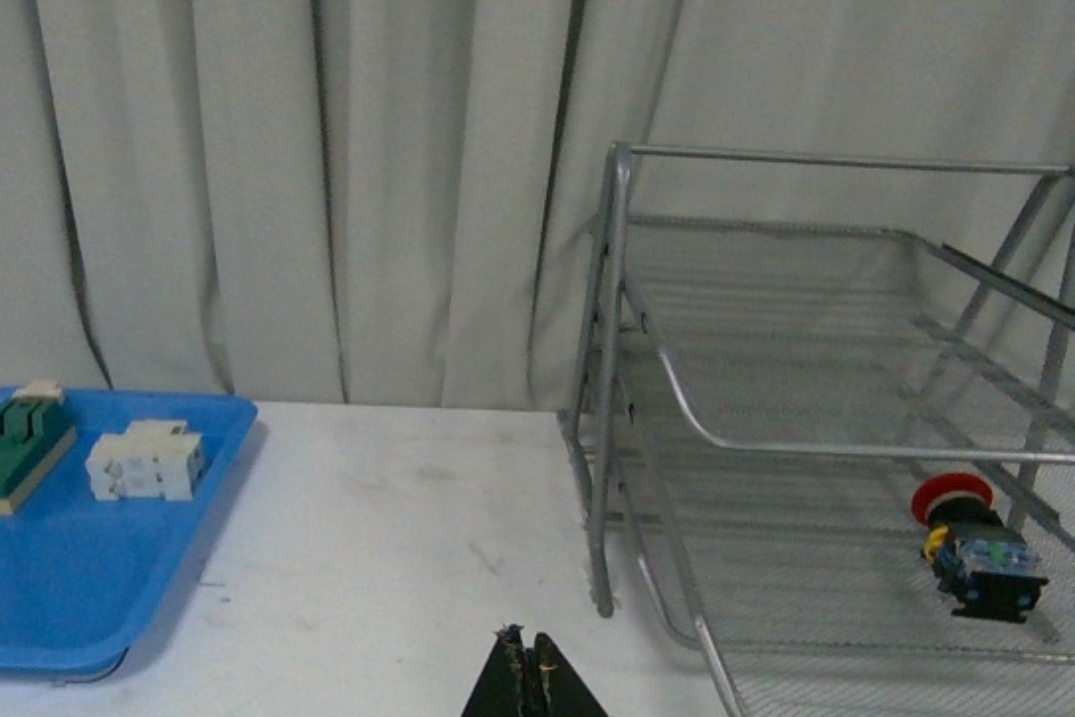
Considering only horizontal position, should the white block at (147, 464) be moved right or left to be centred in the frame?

right

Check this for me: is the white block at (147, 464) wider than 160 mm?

no

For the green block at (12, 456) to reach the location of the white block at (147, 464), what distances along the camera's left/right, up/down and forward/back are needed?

right: 103 mm; down: 6 mm; back: 4 mm

